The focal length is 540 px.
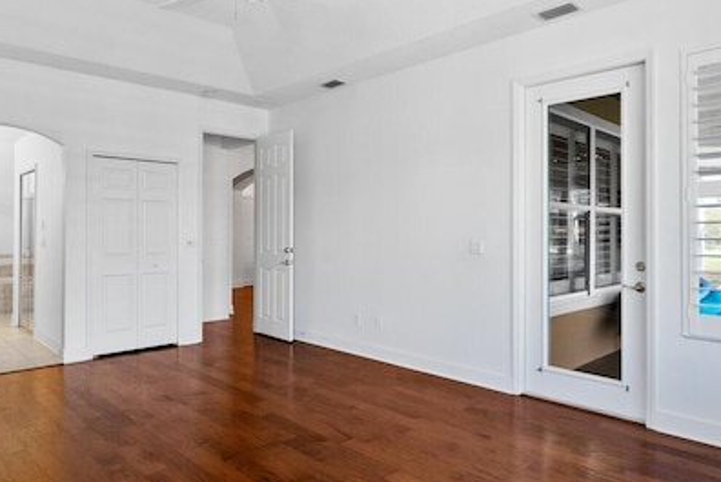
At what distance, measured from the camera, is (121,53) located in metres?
5.06

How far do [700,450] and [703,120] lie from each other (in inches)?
80.0

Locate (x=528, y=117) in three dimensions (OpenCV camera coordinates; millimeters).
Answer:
(1342, -994, 4318)

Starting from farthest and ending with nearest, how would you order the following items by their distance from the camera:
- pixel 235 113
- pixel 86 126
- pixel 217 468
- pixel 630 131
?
1. pixel 235 113
2. pixel 86 126
3. pixel 630 131
4. pixel 217 468

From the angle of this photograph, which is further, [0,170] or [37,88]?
[0,170]

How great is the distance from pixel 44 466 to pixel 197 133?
4086 mm

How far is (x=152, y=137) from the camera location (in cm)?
590

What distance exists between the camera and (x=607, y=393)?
3932 millimetres

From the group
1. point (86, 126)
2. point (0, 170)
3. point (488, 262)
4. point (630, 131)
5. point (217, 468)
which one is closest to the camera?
point (217, 468)

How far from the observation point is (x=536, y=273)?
4.32 meters

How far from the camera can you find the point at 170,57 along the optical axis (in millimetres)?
5351

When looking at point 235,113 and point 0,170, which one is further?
point 0,170

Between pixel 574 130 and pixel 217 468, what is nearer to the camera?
pixel 217 468

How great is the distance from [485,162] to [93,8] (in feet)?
12.0

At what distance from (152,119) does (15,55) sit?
55.2 inches

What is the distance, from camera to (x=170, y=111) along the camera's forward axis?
602cm

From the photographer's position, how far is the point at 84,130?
542cm

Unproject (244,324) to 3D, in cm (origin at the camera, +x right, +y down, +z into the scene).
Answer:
(-161, 116, 756)

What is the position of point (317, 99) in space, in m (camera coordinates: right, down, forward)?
(-0.49, -1.63, 6.15)

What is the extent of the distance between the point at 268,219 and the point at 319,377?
93.5 inches

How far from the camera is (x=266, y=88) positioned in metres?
5.98

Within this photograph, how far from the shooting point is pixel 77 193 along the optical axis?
5408mm

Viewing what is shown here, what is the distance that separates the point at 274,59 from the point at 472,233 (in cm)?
276
